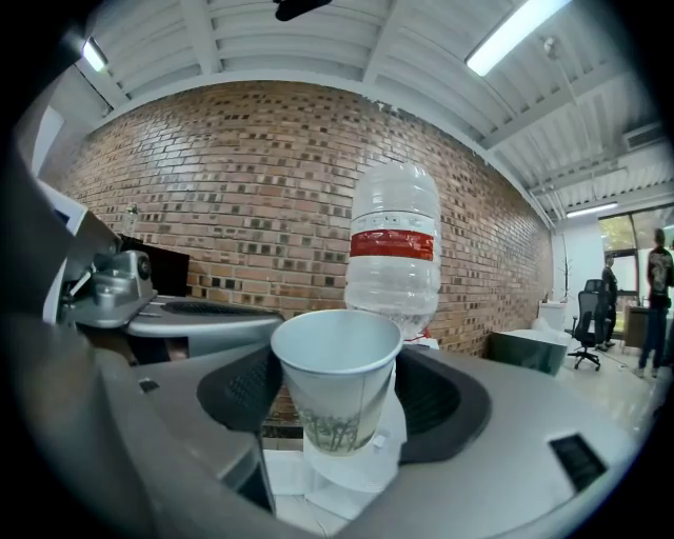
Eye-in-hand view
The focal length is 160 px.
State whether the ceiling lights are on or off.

They are on.

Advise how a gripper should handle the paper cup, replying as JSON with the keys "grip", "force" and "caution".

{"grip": "hold the sides from opposite directions", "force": "gentle", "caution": "keep it level and avoid crushing the thin wall"}

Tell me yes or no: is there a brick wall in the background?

Yes, there is.

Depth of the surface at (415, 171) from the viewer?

~12.5 in.

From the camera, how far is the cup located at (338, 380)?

~2.2 in.

